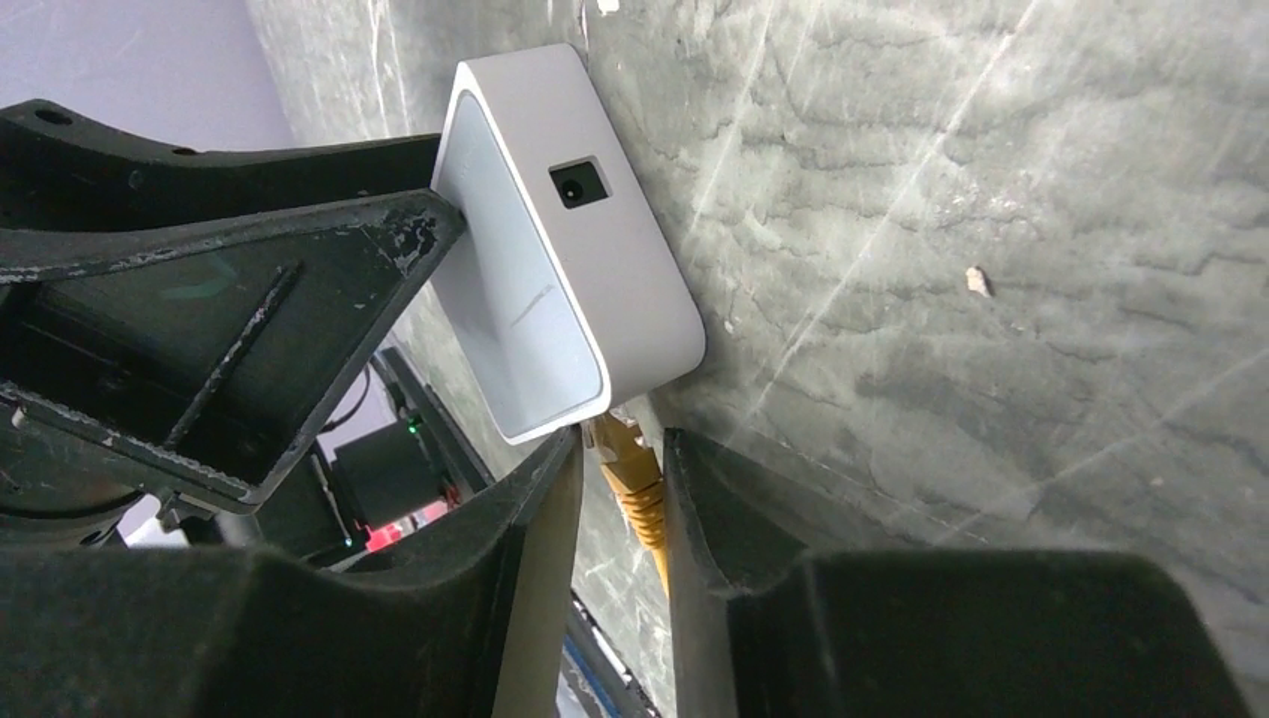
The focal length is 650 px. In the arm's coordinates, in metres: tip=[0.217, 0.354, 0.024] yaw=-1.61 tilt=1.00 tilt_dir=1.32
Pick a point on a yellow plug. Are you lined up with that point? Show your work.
Yellow plug: at (614, 437)
Where the gripper would land if lowered straight down: (621, 437)
Error right in the picture ≈ -0.001 m
Error up in the picture ≈ 0.000 m
Picture right, in the arm's axes = (cos(yaw), sin(yaw)) = (cos(-1.61), sin(-1.61)) = (-0.039, -0.999)
Picture up, in the arm's axes = (-sin(yaw), cos(yaw)) = (0.999, -0.039)
Move = error right · picture right + error up · picture up = -0.001 · (-0.039, -0.999) + 0.000 · (0.999, -0.039) = (0.000, 0.001) m
New position = tip + move = (0.217, 0.354) + (0.000, 0.001) = (0.217, 0.355) m
Length of the move = √(0.000² + 0.001²) = 0.001 m
Lined up (within 0.02 m)? 0.001 < 0.02, so yes
